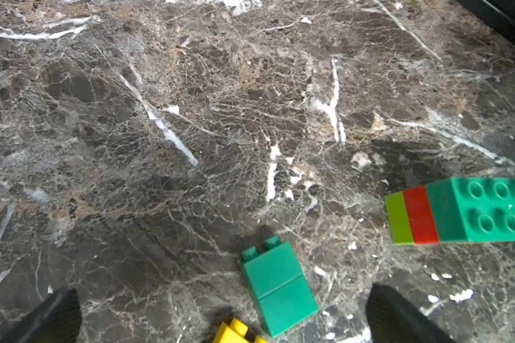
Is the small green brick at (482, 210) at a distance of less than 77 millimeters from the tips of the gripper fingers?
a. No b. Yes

a

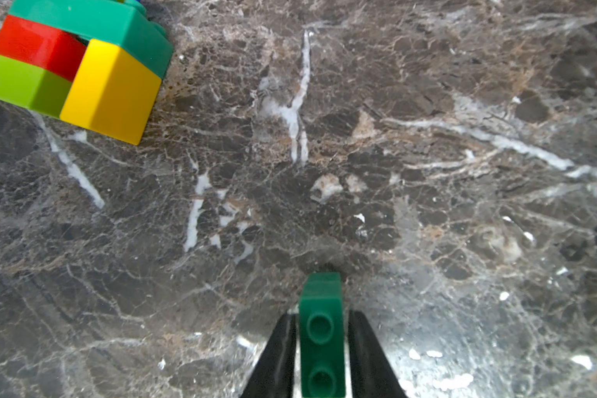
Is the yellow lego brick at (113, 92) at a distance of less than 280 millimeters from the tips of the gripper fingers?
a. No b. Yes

b

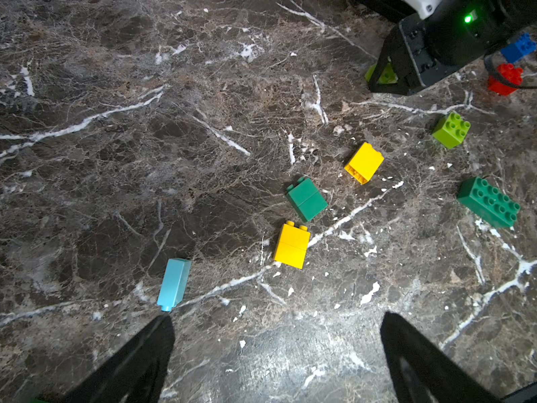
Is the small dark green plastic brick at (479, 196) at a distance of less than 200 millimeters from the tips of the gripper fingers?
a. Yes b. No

b

